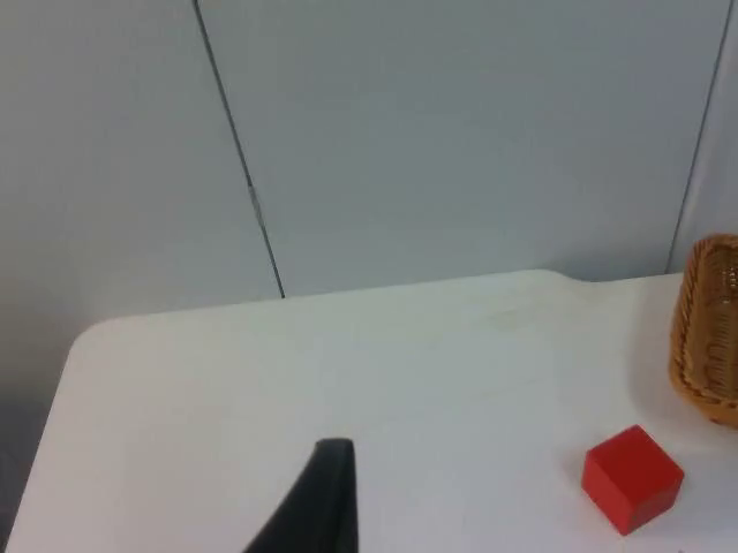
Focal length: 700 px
If a marble started at the woven basket at (703, 368) and rolled straight toward the left edge of the photo, would it cross the photo's centre line? yes
To drag the woven basket at (703, 368) toward the centre of the photo, which way should it be pulled, left or right? left
